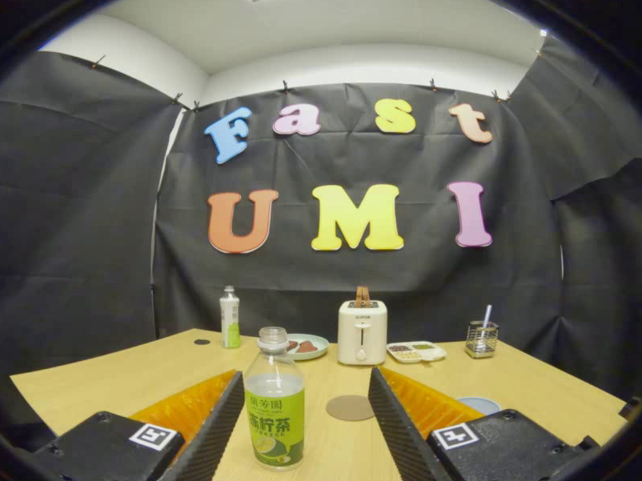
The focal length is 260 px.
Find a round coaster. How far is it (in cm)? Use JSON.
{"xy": [351, 409], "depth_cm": 36.4}
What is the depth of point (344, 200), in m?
0.940
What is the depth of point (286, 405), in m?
0.200
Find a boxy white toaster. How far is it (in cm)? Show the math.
Pixel: (361, 318)
Endpoints: (338, 332), (386, 332)
Size in the image = 386 - 338 = 48 px
Physical size ≈ 11.8 cm
Depth = focal length * physical size / size in the image = 260 * 11.8 / 48 = 63.9 cm
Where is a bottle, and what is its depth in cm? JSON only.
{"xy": [275, 394], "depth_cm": 19.9}
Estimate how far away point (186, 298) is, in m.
1.003
